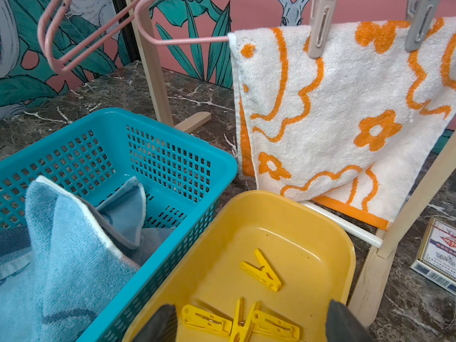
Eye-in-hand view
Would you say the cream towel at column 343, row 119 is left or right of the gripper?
Right
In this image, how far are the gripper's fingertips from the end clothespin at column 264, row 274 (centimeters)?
22 cm
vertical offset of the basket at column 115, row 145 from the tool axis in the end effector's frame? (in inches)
Down: 2 in
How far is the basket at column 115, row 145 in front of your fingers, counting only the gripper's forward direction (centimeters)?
32 cm
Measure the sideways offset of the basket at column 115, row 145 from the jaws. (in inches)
Left: 9 in
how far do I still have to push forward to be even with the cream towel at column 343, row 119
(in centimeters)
19 cm
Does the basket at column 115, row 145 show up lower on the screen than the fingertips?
No
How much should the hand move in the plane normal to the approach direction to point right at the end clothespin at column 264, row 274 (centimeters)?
Right: 2 cm / down: 15 cm
